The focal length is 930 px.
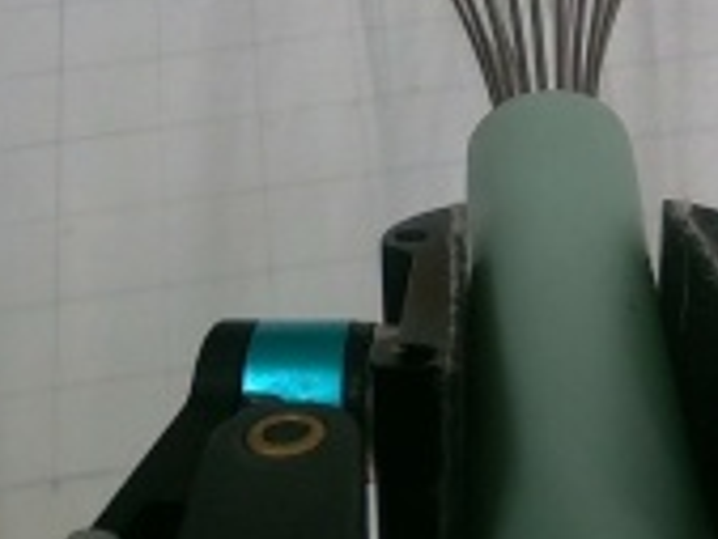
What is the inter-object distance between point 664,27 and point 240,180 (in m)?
0.108

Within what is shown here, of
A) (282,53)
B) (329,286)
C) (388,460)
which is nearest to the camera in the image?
(388,460)

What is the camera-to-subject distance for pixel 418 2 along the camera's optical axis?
8.97 inches

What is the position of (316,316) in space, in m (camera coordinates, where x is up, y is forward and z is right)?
(-0.010, 0.205, -0.009)

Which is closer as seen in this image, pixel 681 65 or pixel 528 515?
pixel 528 515

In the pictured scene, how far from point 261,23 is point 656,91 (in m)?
0.098

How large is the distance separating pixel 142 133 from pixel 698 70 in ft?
0.437

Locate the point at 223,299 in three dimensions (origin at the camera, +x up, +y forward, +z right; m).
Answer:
(-0.006, 0.209, -0.029)

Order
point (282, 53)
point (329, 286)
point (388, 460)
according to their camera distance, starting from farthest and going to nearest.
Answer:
point (282, 53) > point (329, 286) > point (388, 460)

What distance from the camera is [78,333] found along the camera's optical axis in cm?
21.1

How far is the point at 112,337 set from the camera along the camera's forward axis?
0.210 metres

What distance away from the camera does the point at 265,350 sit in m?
0.083

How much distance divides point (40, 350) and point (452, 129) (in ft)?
0.340

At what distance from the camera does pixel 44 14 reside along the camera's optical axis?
0.239 metres

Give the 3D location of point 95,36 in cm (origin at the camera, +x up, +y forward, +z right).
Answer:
(5.8, 23.6, -6.4)

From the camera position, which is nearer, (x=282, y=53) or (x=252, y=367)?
(x=252, y=367)

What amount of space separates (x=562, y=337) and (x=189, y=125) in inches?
6.10

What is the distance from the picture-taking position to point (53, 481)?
7.91 inches

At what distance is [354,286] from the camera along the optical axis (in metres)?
0.206

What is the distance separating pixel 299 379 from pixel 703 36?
0.174 meters

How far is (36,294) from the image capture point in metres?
0.215

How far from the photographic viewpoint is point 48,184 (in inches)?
8.80
